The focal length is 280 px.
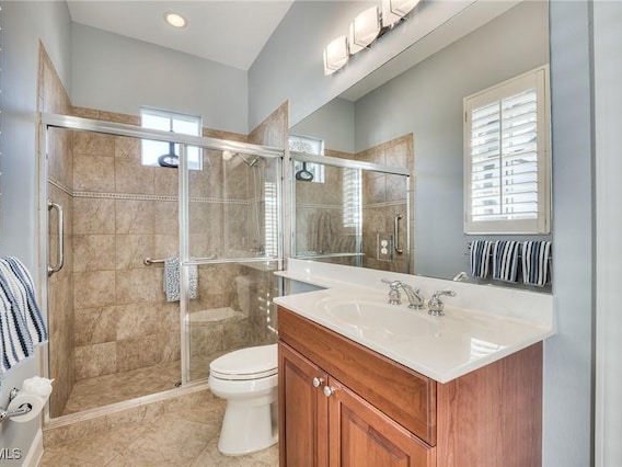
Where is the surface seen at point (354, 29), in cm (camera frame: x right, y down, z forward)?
(22, -108, 151)

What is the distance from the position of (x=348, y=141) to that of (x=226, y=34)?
1749 mm

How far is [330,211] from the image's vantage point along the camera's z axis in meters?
1.89

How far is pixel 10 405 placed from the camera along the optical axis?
954 mm

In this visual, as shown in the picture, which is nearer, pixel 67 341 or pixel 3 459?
pixel 3 459

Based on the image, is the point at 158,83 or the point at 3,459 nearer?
the point at 3,459

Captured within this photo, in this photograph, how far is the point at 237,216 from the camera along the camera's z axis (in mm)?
2261

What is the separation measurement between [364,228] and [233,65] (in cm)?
244

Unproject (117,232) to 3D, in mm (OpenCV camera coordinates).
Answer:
(-1735, -6, 2426)

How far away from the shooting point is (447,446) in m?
0.67

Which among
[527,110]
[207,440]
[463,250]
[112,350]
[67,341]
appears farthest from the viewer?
[112,350]

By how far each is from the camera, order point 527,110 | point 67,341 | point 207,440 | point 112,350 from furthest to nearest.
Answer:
point 112,350 > point 67,341 > point 207,440 > point 527,110

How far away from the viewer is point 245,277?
233 cm

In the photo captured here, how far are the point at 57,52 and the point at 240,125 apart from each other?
152cm

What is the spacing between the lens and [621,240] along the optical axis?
788 mm

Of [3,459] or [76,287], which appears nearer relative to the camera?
[3,459]

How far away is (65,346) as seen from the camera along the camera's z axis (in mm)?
1946

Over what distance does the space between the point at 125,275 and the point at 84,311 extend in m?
0.41

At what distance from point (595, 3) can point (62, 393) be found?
316 centimetres

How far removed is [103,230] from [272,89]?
1.94 meters

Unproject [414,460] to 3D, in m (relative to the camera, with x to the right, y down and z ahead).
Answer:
(0.25, 0.55, 0.70)

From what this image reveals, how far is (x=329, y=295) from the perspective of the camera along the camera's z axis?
53.4 inches

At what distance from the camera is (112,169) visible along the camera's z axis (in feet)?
7.86
